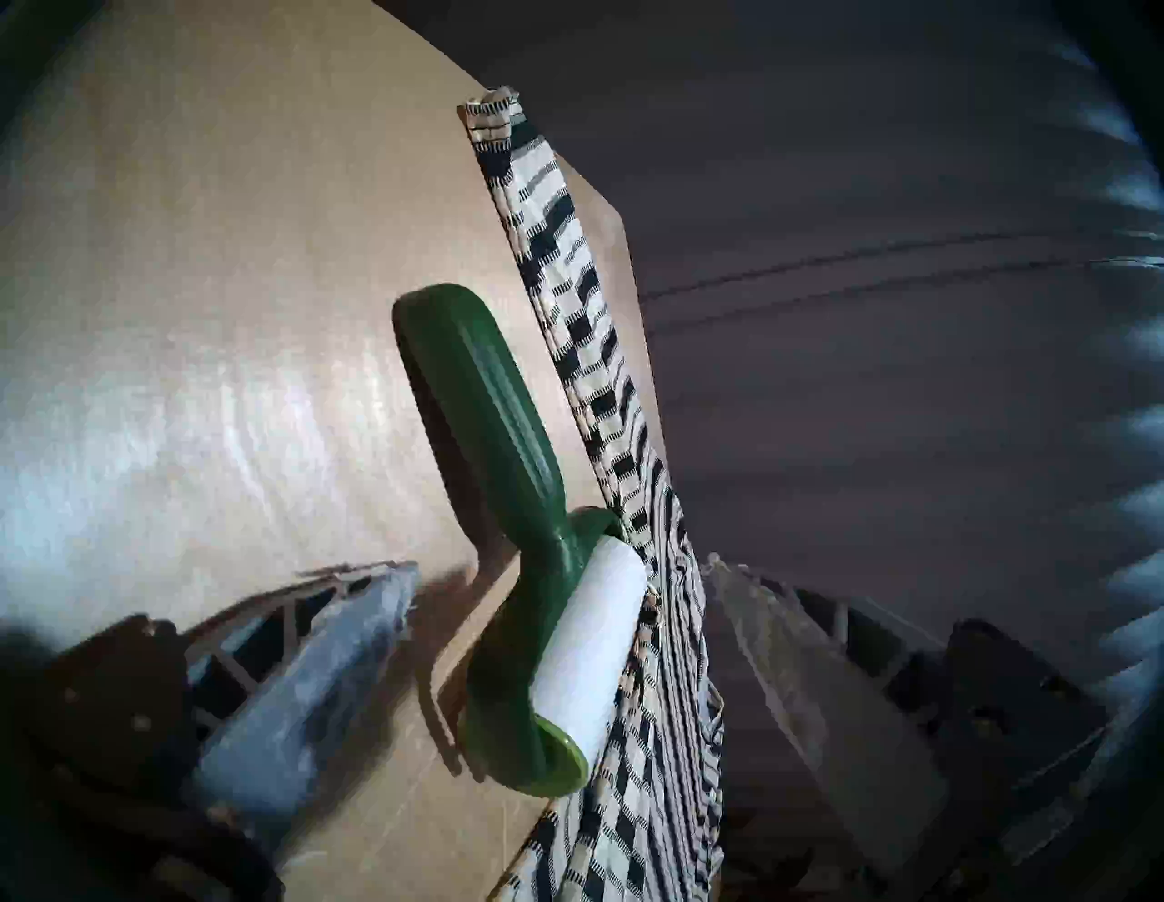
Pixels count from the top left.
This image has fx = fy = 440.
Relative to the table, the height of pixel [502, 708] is 29 millimetres.
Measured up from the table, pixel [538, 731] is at 35 millimetres.
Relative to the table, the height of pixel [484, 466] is 17 millimetres.
